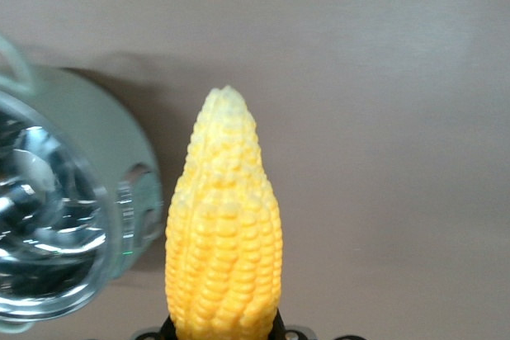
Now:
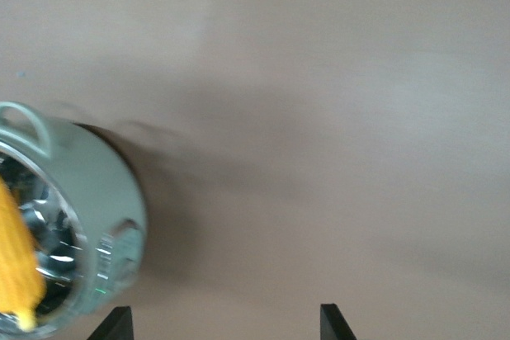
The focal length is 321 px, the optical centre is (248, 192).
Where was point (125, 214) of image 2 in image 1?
[136, 158]
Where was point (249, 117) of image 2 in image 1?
[258, 21]
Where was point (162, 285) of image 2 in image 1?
hidden
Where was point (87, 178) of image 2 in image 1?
[85, 118]
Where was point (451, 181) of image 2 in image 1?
[496, 56]
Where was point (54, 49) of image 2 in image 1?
out of view
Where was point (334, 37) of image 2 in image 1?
out of view
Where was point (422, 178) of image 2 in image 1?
[462, 59]
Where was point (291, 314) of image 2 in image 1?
[332, 241]
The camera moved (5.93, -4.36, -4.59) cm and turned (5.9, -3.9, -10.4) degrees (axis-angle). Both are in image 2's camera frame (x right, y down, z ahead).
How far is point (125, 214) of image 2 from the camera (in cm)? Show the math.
In image 1: (136, 158)
Lens distortion: small
Without the rotation = (136, 158) rotated by (-5.9, 3.9, 10.4) degrees = (165, 174)
Disparity in x = 165 - 125 = 40 px
Pixels from centre = 165 - 248 = -83 px
Depth = (focal length * move right - pixels from centre * move ahead) / disparity = (321 * 5.93 - (-83) * (-4.59)) / 40 = (1903.53 - 380.97) / 40 = 1522.56 / 40 = 38.1 cm
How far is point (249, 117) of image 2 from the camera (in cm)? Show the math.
In image 1: (258, 21)
Lens distortion: small
Without the rotation = (258, 21) rotated by (-5.9, 3.9, 10.4) degrees = (306, 66)
Disparity in x = 306 - 249 = 57 px
Pixels from centre = 306 - 248 = 58 px
Depth = (focal length * move right - pixels from centre * move ahead) / disparity = (321 * 5.93 - 58 * (-4.59)) / 57 = (1903.53 - (-266.22)) / 57 = 2169.75 / 57 = 38.1 cm
